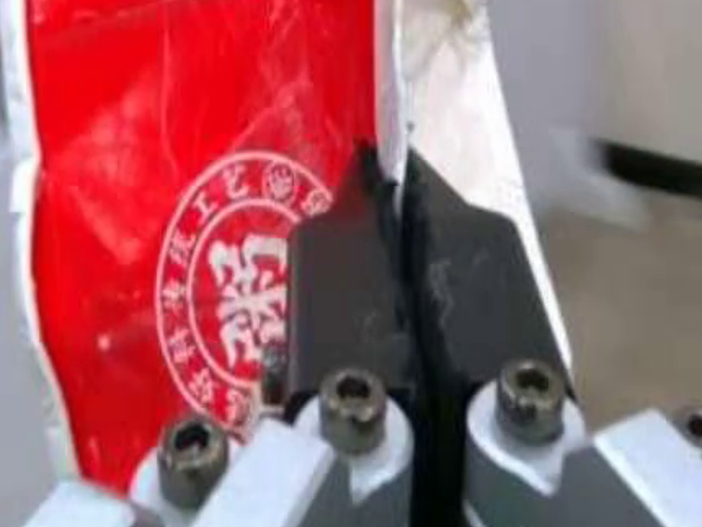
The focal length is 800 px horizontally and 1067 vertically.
[request] Which would the camera see as farther away: the spot at <100, 291> or the spot at <632, 188>? Answer in a sentence.
[reply] Ranking the spot at <100, 291> and the spot at <632, 188> by depth, the farther comes out as the spot at <632, 188>.
[request] Which would the camera see as farther away: the spot at <689, 333> or the spot at <547, 224>? Answer in a sentence.
[reply] Ranking the spot at <689, 333> and the spot at <547, 224> by depth, the farther comes out as the spot at <547, 224>.
[request] Which would the camera see as farther away: the spot at <526, 39> or the spot at <629, 363>? Answer in a sentence.
[reply] Ranking the spot at <526, 39> and the spot at <629, 363> by depth, the farther comes out as the spot at <526, 39>.
[request] I need the actual distance from the spot at <526, 39> to the spot at <100, 291>, not the on-screen one. (in m) Roughly is fine. Answer in a sentence.
[reply] The vector from the spot at <526, 39> to the spot at <100, 291> has a length of 1.2 metres.
[request] How far off is the spot at <644, 194> from whoever took this picture? (in m) Roughly is fine. Answer in a sentence.
[reply] The distance between the lens and the spot at <644, 194> is 1.3 metres.
[request] What's the spatial distance between the spot at <632, 188> and the spot at <689, 333>? (in m) Roughly is fine. Answer in a sentence.
[reply] As the crow flies, the spot at <632, 188> to the spot at <689, 333> is 0.3 metres.
